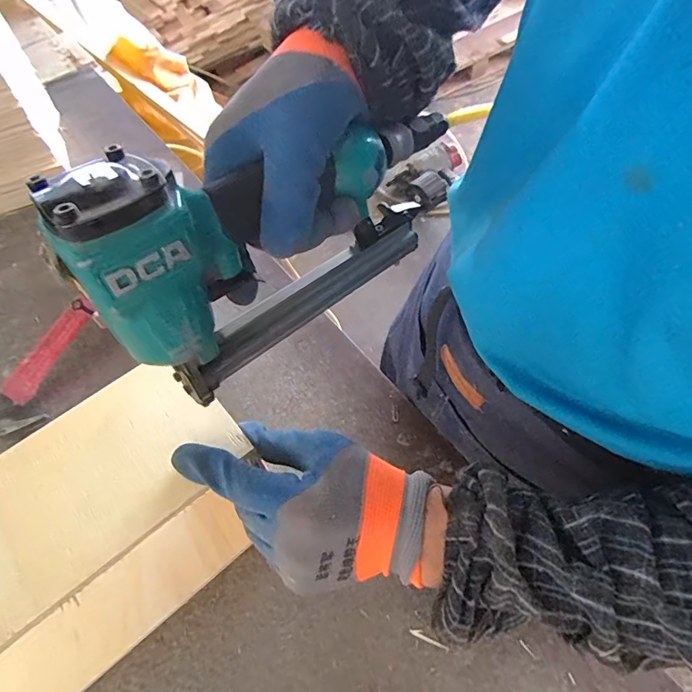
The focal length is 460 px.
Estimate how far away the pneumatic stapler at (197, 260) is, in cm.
28.5
